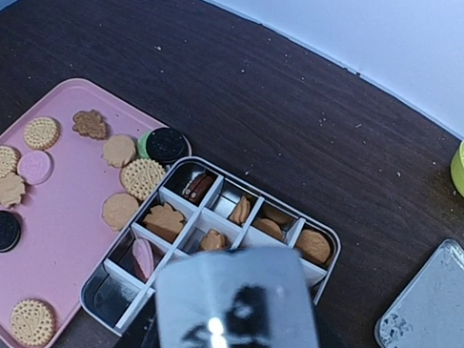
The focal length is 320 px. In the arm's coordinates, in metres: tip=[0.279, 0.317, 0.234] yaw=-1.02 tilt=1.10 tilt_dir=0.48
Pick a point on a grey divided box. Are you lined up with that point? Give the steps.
Grey divided box: pixel (114, 296)
Spot straight below the gripper: (229, 304)
Offset right in the image ≈ -0.078 m
Offset up in the image ≈ 0.032 m
Image right, in the arm's axes = (cos(yaw), sin(yaw)) = (cos(-1.02), sin(-1.02)) = (0.523, -0.852)
Image up, in the arm's axes = (-sin(yaw), cos(yaw)) = (0.852, 0.523)
Move = offset right × image right + offset up × image up = -0.078 × (0.523, -0.852) + 0.032 × (0.852, 0.523) = (-0.014, 0.083) m
Target = tip + move = (0.279, 0.317) + (-0.014, 0.083) = (0.265, 0.400) m
Length of the move = √((-0.014)² + 0.083²) = 0.084 m
Lined up (within 0.02 m)? 0.084 ≥ 0.02, so no
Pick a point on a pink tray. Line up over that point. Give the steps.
Pink tray: pixel (65, 238)
Spot straight below the gripper: (229, 304)
Offset right in the image ≈ -0.143 m
Offset up in the image ≈ 0.087 m
Image right, in the arm's axes = (cos(yaw), sin(yaw)) = (cos(-1.02), sin(-1.02)) = (0.523, -0.852)
Image up, in the arm's axes = (-sin(yaw), cos(yaw)) = (0.852, 0.523)
Move = offset right × image right + offset up × image up = -0.143 × (0.523, -0.852) + 0.087 × (0.852, 0.523) = (-0.001, 0.167) m
Target = tip + move = (0.279, 0.317) + (-0.001, 0.167) = (0.278, 0.484) m
Length of the move = √((-0.001)² + 0.167²) = 0.167 m
Already lined up (within 0.02 m)? 0.167 ≥ 0.02, so no
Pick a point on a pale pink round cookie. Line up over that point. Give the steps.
Pale pink round cookie: pixel (35, 162)
Spot straight below the gripper: (229, 304)
Offset right in the image ≈ -0.200 m
Offset up in the image ≈ 0.171 m
Image right, in the arm's axes = (cos(yaw), sin(yaw)) = (cos(-1.02), sin(-1.02)) = (0.523, -0.852)
Image up, in the arm's axes = (-sin(yaw), cos(yaw)) = (0.852, 0.523)
Move = offset right × image right + offset up × image up = -0.200 × (0.523, -0.852) + 0.171 × (0.852, 0.523) = (0.041, 0.260) m
Target = tip + move = (0.279, 0.317) + (0.041, 0.260) = (0.320, 0.577) m
Length of the move = √(0.041² + 0.260²) = 0.263 m
Already lined up (within 0.02 m)? 0.263 ≥ 0.02, so no
